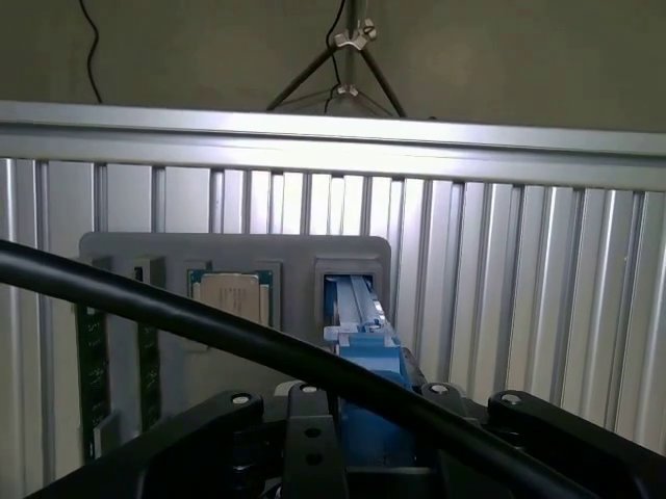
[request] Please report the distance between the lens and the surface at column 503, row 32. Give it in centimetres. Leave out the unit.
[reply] 113.8
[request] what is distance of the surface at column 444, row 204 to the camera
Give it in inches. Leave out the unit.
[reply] 10.8
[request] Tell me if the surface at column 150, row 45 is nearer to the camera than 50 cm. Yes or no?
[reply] No
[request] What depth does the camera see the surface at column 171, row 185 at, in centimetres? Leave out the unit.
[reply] 27.2
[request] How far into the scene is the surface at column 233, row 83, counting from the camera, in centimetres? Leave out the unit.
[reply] 111.0
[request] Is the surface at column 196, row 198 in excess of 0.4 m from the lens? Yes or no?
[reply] No
